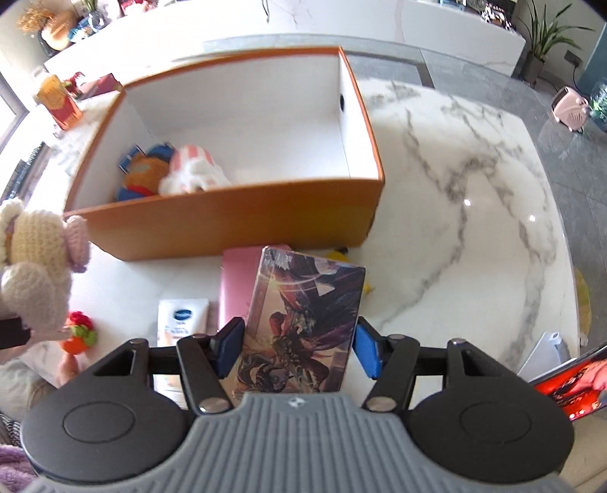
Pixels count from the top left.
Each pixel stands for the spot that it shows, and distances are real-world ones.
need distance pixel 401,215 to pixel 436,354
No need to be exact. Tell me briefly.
Estimated: 246 millimetres.
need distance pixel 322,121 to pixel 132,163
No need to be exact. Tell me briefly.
Estimated: 252 millimetres.
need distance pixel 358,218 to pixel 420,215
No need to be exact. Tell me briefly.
Estimated: 116 millimetres.
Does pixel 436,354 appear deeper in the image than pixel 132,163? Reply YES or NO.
NO
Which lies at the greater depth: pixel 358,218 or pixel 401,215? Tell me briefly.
Farther: pixel 401,215
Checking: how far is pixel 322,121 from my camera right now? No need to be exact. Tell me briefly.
351 millimetres.
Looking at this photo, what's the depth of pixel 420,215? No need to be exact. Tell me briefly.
Somewhere near 306 millimetres.
